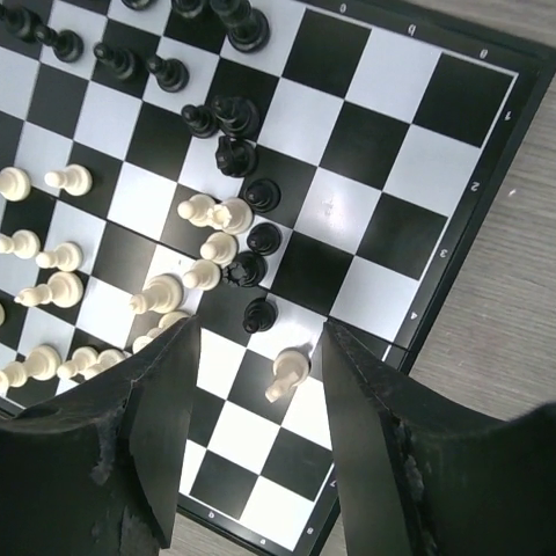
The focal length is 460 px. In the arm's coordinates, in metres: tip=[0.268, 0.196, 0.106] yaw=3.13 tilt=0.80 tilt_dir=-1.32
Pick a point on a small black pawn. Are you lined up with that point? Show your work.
Small black pawn: at (68, 46)
Spot straight below the gripper: (299, 298)
Error right in the picture ≈ -0.114 m
Error up in the picture ≈ 0.122 m
Picture right, in the arm's axes = (cos(yaw), sin(yaw)) = (cos(3.13), sin(3.13)) = (-1.000, 0.012)
Picture up, in the arm's axes = (-sin(yaw), cos(yaw)) = (-0.012, -1.000)
Move = error right · picture right + error up · picture up = -0.114 · (-1.000, 0.012) + 0.122 · (-0.012, -1.000) = (0.113, -0.123) m
New position = tip + move = (0.268, 0.196) + (0.113, -0.123) = (0.381, 0.073) m
Distance to move = √(0.113² + (-0.123)²) = 0.167 m
Lined up (within 0.02 m)? 0.167 ≥ 0.02, so no
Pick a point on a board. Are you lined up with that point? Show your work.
Board: at (397, 107)
Spot straight below the gripper: (299, 298)
Error right in the picture ≈ 0.043 m
Error up in the picture ≈ 0.088 m
Picture right, in the arm's axes = (cos(yaw), sin(yaw)) = (cos(3.13), sin(3.13)) = (-1.000, 0.012)
Picture up, in the arm's axes = (-sin(yaw), cos(yaw)) = (-0.012, -1.000)
Move = error right · picture right + error up · picture up = 0.043 · (-1.000, 0.012) + 0.088 · (-0.012, -1.000) = (-0.044, -0.087) m
New position = tip + move = (0.268, 0.196) + (-0.044, -0.087) = (0.224, 0.109) m
Distance to move = √((-0.044)² + (-0.087)²) = 0.097 m
Lined up (within 0.02 m)? 0.097 ≥ 0.02, so no
